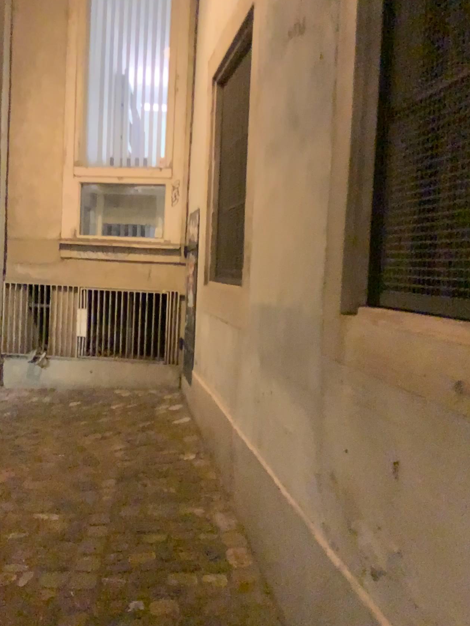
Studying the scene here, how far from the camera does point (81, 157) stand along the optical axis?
192 inches

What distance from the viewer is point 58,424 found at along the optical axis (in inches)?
152

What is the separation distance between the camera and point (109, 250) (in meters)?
4.80

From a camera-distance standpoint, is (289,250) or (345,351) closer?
(345,351)

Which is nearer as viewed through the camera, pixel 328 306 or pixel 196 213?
pixel 328 306

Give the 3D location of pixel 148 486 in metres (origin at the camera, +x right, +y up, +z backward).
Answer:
(-0.41, -0.83, -2.88)

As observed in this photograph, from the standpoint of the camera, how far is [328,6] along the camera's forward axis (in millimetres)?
1625

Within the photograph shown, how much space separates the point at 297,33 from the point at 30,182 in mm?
3584

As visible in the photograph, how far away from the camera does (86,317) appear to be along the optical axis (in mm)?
4907

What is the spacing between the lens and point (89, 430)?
3.75m

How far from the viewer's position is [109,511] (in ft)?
8.54

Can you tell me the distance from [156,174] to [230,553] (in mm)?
3196

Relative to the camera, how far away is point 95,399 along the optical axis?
4.46m

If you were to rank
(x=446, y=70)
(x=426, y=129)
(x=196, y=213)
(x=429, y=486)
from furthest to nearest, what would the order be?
(x=196, y=213), (x=426, y=129), (x=446, y=70), (x=429, y=486)

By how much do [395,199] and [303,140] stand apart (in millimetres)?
449

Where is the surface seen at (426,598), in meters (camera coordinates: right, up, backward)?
(0.35, -0.51, -1.10)

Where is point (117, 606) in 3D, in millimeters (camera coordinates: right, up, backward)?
(-381, -952, -1967)

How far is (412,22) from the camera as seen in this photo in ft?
4.70

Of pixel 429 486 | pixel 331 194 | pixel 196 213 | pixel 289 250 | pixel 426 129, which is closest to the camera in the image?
pixel 429 486

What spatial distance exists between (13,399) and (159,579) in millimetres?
2719

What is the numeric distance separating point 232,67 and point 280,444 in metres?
2.10

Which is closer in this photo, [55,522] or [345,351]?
[345,351]

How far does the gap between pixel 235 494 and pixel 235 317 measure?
785 mm
